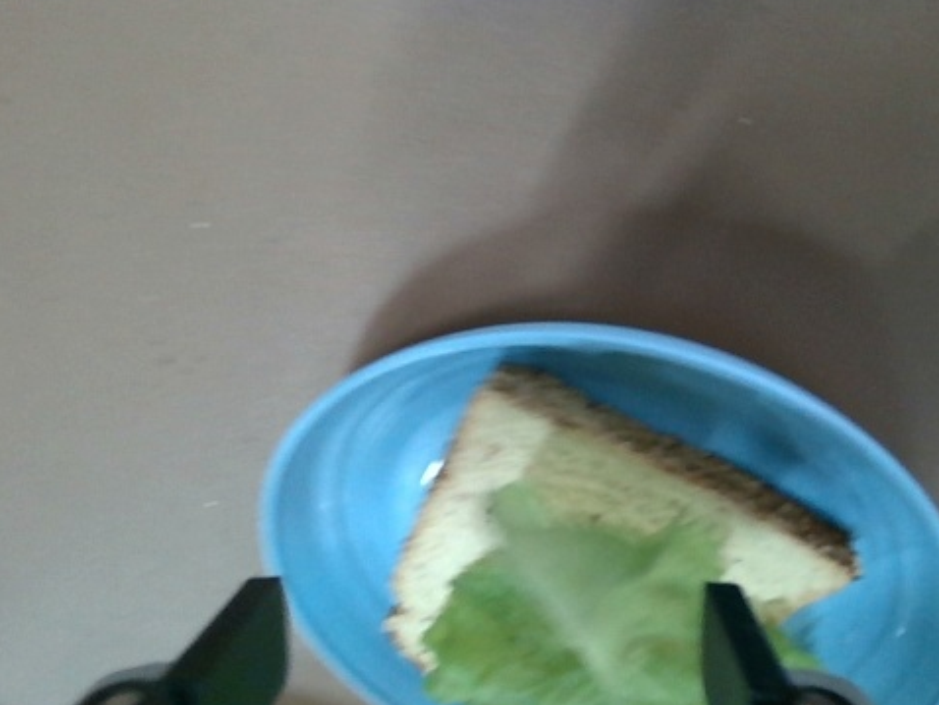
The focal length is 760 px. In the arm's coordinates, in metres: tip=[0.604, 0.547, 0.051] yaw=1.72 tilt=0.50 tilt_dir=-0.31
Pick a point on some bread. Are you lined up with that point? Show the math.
Bread: at (609, 470)
Going straight down, the gripper lands at: (538, 490)
Offset right in the image ≈ 0.017 m
Offset up in the image ≈ 0.008 m
Image right, in the arm's axes = (cos(yaw), sin(yaw)) = (cos(1.72), sin(1.72)) = (-0.149, 0.989)
Image up, in the arm's axes = (-sin(yaw), cos(yaw)) = (-0.989, -0.149)
Move = offset right * image right + offset up * image up = 0.017 * (-0.149, 0.989) + 0.008 * (-0.989, -0.149) = (-0.010, 0.016) m
New position = tip + move = (0.604, 0.547) + (-0.010, 0.016) = (0.594, 0.563) m
Length of the move = sqrt((-0.010)^2 + 0.016^2) = 0.019 m
Lined up (within 0.02 m)? 0.019 < 0.02, so yes
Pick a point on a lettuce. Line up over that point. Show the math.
Lettuce: at (566, 637)
Going straight down, the gripper lands at: (538, 490)
Offset right in the image ≈ 0.010 m
Offset up in the image ≈ -0.038 m
Image right, in the arm's axes = (cos(yaw), sin(yaw)) = (cos(1.72), sin(1.72)) = (-0.149, 0.989)
Image up, in the arm's axes = (-sin(yaw), cos(yaw)) = (-0.989, -0.149)
Move = offset right * image right + offset up * image up = 0.010 * (-0.149, 0.989) + (-0.038) * (-0.989, -0.149) = (0.036, 0.016) m
New position = tip + move = (0.604, 0.547) + (0.036, 0.016) = (0.640, 0.563) m
Length of the move = sqrt(0.036^2 + 0.016^2) = 0.039 m
Lined up before the move (within 0.02 m)? 0.039 >= 0.02, so no
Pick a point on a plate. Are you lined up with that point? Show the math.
Plate: at (356, 462)
Going straight down, the gripper lands at: (538, 490)
Offset right in the image ≈ -0.056 m
Offset up in the image ≈ -0.012 m, ignoring height (the point only appears above the landing spot because of the viewpoint)
Image right, in the arm's axes = (cos(yaw), sin(yaw)) = (cos(1.72), sin(1.72)) = (-0.149, 0.989)
Image up, in the arm's axes = (-sin(yaw), cos(yaw)) = (-0.989, -0.149)
Move = offset right * image right + offset up * image up = -0.056 * (-0.149, 0.989) + (-0.012) * (-0.989, -0.149) = (0.020, -0.054) m
New position = tip + move = (0.604, 0.547) + (0.020, -0.054) = (0.624, 0.493) m
Length of the move = sqrt(0.020^2 + (-0.054)^2) = 0.058 m
Lined up (within 0.02 m)? 0.058 >= 0.02, so no
